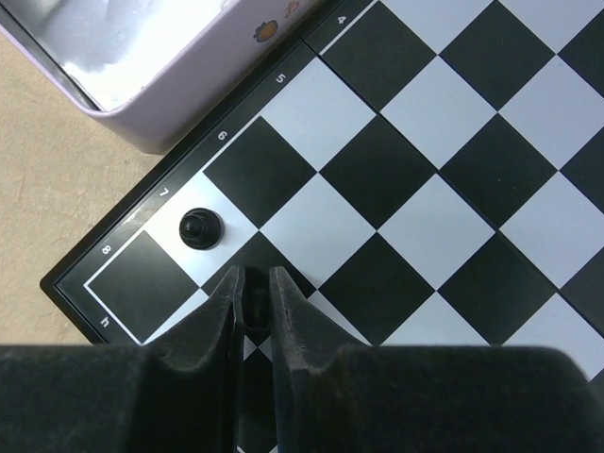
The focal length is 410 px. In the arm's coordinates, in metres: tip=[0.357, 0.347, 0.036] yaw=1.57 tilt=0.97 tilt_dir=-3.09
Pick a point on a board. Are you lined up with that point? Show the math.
Board: pixel (419, 164)
Where the gripper would land, going straight down: (258, 274)
Offset right in the picture ≈ 0.061 m
Offset up in the picture ≈ 0.042 m
Picture right, in the arm's axes = (cos(yaw), sin(yaw)) = (cos(1.57), sin(1.57)) = (0.001, 1.000)
Picture up, in the arm's axes = (-sin(yaw), cos(yaw)) = (-1.000, 0.001)
Move = offset right * picture right + offset up * picture up = 0.061 * (0.001, 1.000) + 0.042 * (-1.000, 0.001) = (-0.042, 0.061) m
Target = tip + move = (0.357, 0.347) + (-0.042, 0.061) = (0.315, 0.408) m
Distance to move = sqrt((-0.042)^2 + 0.061^2) = 0.074 m
Lined up (within 0.02 m)? 0.074 >= 0.02, so no
